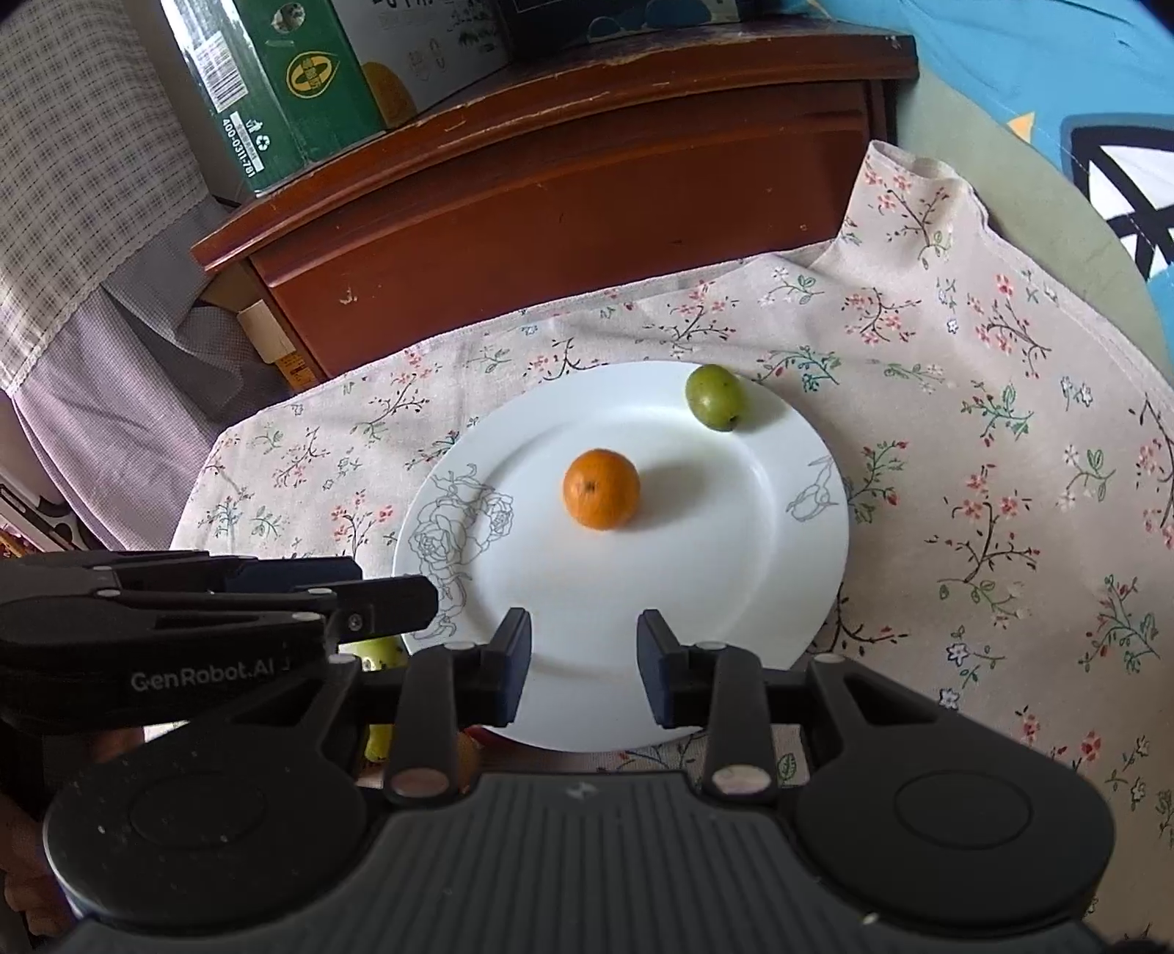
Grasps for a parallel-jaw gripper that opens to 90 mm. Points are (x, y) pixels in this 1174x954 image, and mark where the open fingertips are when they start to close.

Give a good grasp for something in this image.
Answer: [[550, 525], [663, 479]]

